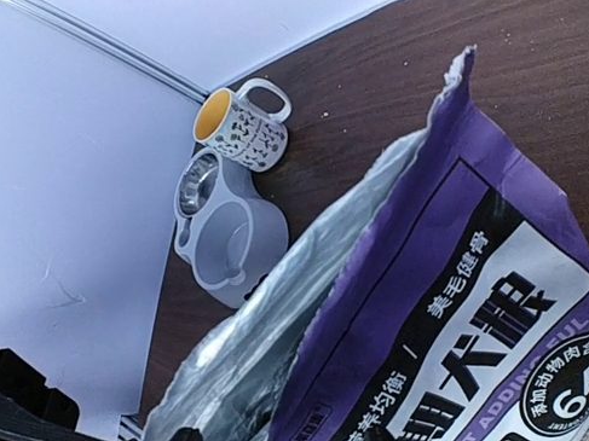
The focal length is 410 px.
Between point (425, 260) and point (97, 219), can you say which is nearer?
point (425, 260)

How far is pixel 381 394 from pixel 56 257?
2.272ft

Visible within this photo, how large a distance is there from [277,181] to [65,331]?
466mm

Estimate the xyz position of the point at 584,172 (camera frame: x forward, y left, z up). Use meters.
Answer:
(0.306, -0.263, 0.044)

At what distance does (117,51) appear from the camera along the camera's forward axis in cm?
76.8

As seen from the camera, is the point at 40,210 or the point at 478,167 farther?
the point at 40,210

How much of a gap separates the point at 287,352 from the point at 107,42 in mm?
860

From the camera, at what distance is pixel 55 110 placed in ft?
2.216

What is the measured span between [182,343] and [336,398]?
57.1 cm

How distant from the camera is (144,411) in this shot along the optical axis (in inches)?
25.83

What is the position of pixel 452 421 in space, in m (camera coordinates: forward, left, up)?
(0.150, -0.068, -0.084)

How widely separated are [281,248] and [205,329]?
18.9cm

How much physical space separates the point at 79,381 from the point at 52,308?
0.145m

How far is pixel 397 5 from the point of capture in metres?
0.551

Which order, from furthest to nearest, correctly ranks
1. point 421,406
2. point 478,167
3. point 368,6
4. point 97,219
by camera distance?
point 97,219
point 368,6
point 421,406
point 478,167

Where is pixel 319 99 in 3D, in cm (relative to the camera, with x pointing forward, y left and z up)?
(60.3, -3.9, 18.2)

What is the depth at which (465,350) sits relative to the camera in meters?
0.140

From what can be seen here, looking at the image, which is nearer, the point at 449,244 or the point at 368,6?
the point at 449,244

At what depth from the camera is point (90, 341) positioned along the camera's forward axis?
67.4 centimetres

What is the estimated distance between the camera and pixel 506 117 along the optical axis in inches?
14.97

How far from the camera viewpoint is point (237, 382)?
0.327 feet

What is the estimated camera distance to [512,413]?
6.01 inches

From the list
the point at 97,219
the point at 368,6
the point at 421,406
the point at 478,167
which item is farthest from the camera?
the point at 97,219
